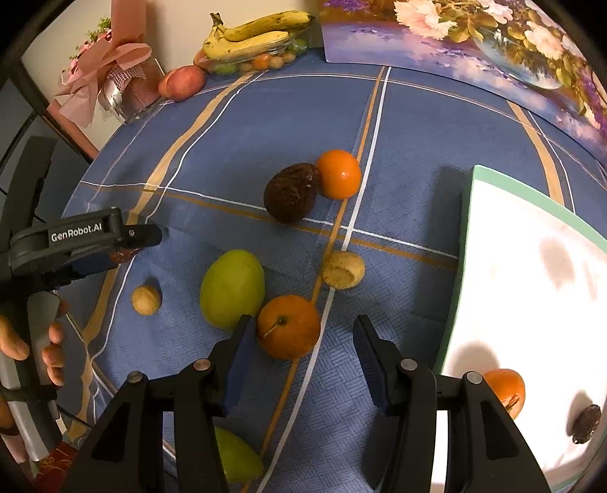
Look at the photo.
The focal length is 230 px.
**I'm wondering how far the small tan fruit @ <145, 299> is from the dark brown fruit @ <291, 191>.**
About 5.4 inches.

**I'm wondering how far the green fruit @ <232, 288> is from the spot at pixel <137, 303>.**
About 3.9 inches.

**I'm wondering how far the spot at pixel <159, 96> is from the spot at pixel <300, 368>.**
About 23.2 inches.

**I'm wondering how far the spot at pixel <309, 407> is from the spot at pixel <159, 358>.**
About 4.8 inches.

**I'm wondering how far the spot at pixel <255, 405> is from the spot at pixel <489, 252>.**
About 7.3 inches.

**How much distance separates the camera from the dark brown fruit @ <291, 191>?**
5.5 inches, roughly.

